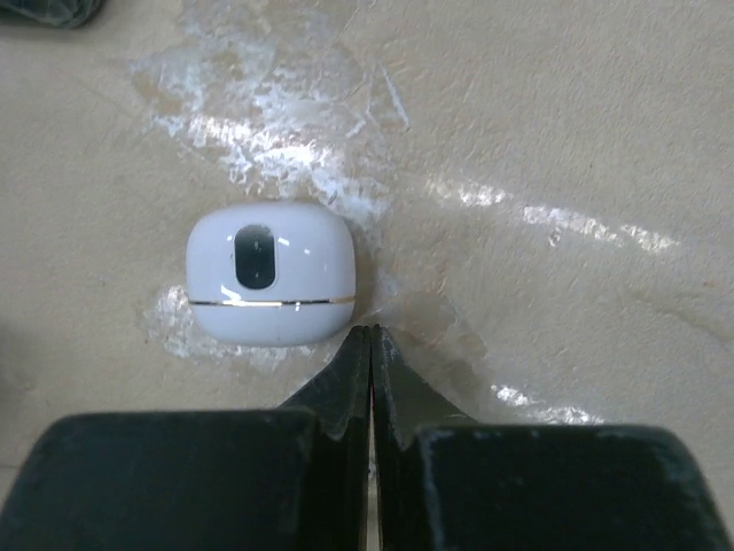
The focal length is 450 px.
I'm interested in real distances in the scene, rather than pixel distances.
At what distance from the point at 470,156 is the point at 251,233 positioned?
0.236 ft

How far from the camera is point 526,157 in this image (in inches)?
5.53

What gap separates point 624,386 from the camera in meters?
0.143

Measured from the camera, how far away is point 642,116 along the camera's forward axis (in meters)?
0.135

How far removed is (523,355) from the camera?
14.6 centimetres

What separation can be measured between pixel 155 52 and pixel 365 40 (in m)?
0.074

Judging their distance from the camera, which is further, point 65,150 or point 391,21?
point 65,150

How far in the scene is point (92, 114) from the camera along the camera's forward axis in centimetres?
16.0

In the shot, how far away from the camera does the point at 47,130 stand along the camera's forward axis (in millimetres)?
163

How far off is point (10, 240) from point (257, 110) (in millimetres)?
109

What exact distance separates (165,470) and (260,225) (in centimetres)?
10.6

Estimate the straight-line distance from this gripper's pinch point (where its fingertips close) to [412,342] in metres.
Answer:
0.014

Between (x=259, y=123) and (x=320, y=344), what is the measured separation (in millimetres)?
78

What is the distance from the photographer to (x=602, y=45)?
0.134 meters

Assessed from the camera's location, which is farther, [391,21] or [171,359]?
[171,359]

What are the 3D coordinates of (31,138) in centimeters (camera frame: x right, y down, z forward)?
(-12.7, -5.3, 16.4)

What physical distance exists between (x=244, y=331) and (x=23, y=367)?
0.107 m

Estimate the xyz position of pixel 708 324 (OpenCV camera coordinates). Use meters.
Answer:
(0.102, 0.013, 0.137)

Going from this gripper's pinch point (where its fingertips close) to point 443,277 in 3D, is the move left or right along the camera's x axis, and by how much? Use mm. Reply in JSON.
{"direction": "right", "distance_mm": 23}

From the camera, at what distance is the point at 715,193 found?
5.27 inches

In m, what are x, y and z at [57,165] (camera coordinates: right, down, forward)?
(-0.117, -0.043, 0.164)

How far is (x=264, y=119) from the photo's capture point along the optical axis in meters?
0.151

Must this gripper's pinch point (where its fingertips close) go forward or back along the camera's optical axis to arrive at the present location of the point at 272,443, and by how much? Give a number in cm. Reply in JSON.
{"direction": "back", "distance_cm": 11.7}

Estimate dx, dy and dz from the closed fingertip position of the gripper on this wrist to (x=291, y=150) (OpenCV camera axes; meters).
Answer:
(-0.027, -0.062, 0.002)
